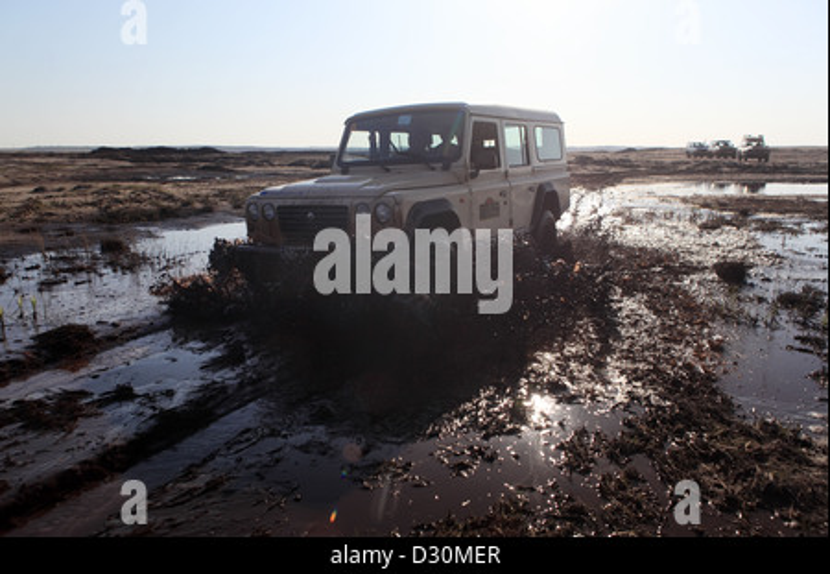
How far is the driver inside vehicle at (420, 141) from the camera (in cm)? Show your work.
Endpoints: (420, 128), (420, 158)
Physical size ≈ 36.0 cm
Size in pixels = 158 - 128 = 30 px
Focal length ≈ 520 px
Depth = focal length * physical size / size in pixels = 520 * 36.0 / 30 = 624.0 cm
